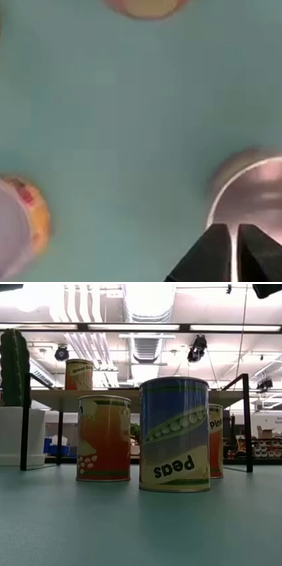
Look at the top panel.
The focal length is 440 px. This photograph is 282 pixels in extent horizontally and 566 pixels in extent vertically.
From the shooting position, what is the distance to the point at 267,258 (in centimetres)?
8.1

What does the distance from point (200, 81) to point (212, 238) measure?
0.193 m

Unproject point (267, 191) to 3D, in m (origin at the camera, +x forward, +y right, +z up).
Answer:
(0.176, 0.052, -0.021)

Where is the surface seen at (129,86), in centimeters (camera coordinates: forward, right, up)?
(28.2, -0.6, 3.4)

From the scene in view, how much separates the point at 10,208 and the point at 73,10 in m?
0.127

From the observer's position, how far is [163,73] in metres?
0.278

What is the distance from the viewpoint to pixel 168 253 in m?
0.280

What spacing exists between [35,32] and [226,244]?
0.234m

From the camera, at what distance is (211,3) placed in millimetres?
273

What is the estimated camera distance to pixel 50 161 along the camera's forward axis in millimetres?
290

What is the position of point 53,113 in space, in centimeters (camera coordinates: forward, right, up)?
(28.9, -5.4, 1.7)

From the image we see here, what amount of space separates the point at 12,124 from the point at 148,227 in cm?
10.8

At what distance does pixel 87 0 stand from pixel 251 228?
8.73 inches

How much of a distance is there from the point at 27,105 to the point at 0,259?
96mm

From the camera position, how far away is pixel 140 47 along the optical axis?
28.0 centimetres

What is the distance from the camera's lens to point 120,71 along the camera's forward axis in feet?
0.927

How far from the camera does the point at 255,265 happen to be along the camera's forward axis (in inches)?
3.16

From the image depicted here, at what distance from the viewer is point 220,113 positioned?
273 mm
